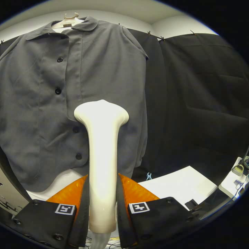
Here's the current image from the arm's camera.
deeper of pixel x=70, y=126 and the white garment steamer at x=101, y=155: Pixel x=70, y=126
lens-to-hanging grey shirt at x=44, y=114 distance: 0.201 m
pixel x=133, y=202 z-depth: 0.072 m
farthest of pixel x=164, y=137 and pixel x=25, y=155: Pixel x=164, y=137
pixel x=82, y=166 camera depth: 0.253 m
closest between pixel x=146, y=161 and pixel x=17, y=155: Pixel x=17, y=155
